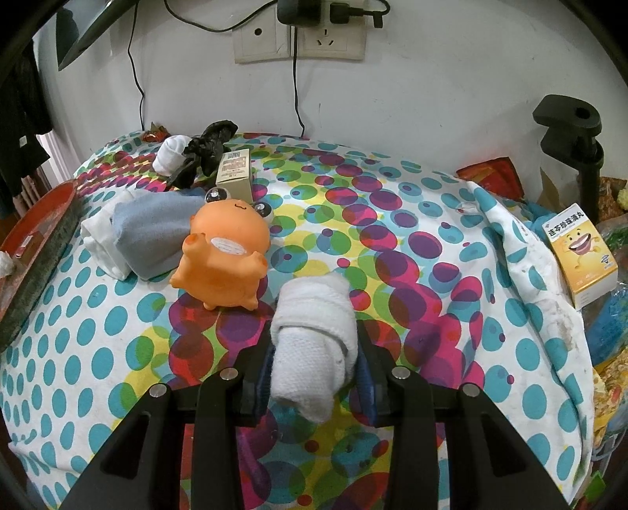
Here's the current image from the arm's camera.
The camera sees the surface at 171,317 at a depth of 0.13 m.
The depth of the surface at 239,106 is 0.28 m.
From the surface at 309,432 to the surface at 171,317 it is 0.11 m.
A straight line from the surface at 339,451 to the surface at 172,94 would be 0.50 m long.
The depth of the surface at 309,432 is 0.09 m.
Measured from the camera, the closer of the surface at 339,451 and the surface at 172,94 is the surface at 339,451.
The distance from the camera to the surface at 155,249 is 0.13 m.
